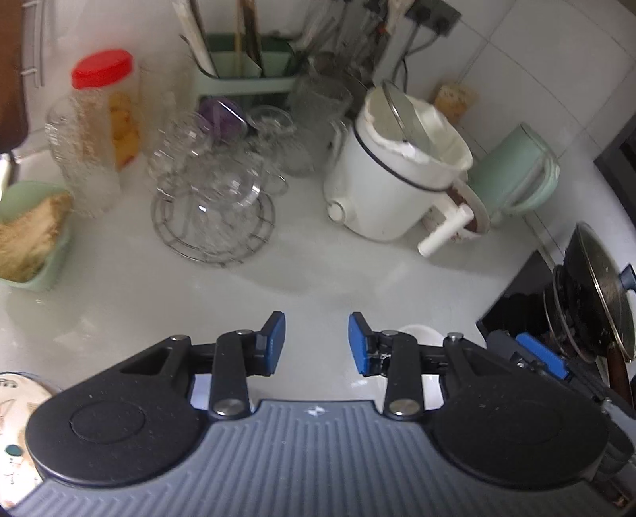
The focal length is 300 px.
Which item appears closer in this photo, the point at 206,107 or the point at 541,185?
the point at 206,107

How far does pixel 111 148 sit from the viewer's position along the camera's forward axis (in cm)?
28.7

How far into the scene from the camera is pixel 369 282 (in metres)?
0.418

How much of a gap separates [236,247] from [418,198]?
9.63 inches

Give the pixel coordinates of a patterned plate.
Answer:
(16, 398)

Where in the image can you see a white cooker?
(394, 179)

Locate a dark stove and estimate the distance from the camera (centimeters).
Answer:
(521, 294), 53.6 centimeters

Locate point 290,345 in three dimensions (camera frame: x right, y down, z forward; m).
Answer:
(-0.032, 0.110, 0.329)

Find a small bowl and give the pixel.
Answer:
[417,332]

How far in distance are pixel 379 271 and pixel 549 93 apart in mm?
760

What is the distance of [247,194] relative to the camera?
0.256 metres

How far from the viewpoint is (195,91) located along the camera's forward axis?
34.1cm

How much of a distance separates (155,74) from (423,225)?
19.91 inches

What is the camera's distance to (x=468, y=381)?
6.6 cm

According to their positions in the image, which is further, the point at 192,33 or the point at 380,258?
the point at 380,258

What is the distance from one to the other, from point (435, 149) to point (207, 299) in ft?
1.145

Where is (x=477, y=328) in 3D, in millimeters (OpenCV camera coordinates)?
(272, 135, 447)

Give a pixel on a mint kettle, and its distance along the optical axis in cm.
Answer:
[517, 171], 52.8 cm

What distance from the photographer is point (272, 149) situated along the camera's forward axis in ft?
1.189

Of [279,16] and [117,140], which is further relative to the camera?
[279,16]

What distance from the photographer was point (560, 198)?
2.140 ft

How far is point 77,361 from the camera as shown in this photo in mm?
222
